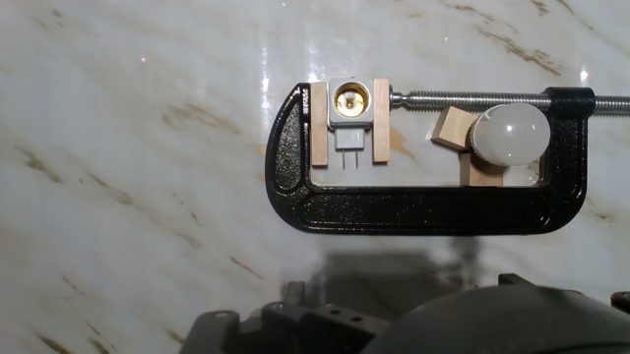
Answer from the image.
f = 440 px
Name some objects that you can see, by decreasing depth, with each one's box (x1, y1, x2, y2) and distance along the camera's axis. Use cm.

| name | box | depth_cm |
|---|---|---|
| black c-clamp | [265, 84, 596, 235] | 41.2 |
| small wooden block | [372, 79, 390, 163] | 40.3 |
| small wooden block | [460, 152, 505, 187] | 40.0 |
| small wooden block | [431, 107, 478, 150] | 39.7 |
| small wooden block | [310, 82, 328, 166] | 39.7 |
| white light bulb | [471, 103, 550, 166] | 34.4 |

